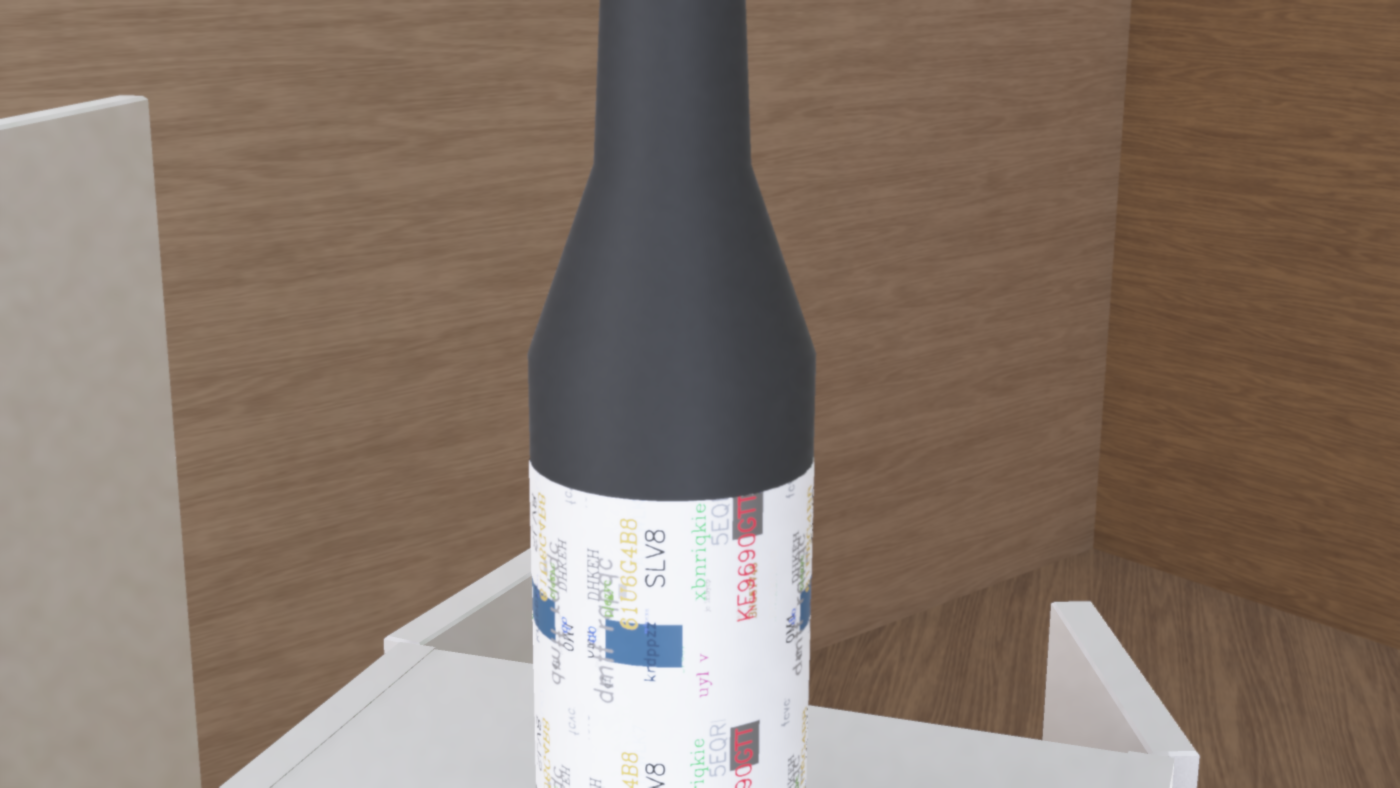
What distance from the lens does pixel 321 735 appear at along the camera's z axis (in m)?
0.50

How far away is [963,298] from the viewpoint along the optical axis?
3865 millimetres

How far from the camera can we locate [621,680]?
358mm

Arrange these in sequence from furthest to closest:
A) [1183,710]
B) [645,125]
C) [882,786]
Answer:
[1183,710], [882,786], [645,125]

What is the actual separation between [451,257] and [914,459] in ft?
4.33

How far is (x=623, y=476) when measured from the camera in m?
0.35

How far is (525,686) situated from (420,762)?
0.179ft

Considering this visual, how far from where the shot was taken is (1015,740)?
501 millimetres

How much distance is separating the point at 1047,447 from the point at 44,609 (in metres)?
2.78

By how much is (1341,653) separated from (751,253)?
374.5 cm

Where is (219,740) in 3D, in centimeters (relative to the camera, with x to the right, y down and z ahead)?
(-77.8, 56.1, 286.5)

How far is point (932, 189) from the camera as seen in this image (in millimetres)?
3724

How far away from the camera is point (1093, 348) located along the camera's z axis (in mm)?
4221

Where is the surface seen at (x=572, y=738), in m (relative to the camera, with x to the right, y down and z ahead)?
(-0.027, 0.072, 0.369)

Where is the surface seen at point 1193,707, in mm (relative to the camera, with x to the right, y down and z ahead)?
(984, 625, 3530)

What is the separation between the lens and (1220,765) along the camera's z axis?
10.806 ft

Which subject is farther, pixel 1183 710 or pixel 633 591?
pixel 1183 710

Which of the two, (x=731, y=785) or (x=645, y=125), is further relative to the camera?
(x=731, y=785)

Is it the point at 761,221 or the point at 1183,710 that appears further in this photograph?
the point at 1183,710

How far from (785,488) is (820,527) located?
3375 mm

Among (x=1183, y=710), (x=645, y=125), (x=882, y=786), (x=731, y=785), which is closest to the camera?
(x=645, y=125)

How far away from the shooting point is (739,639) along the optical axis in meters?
0.36

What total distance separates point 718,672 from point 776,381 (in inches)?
2.39
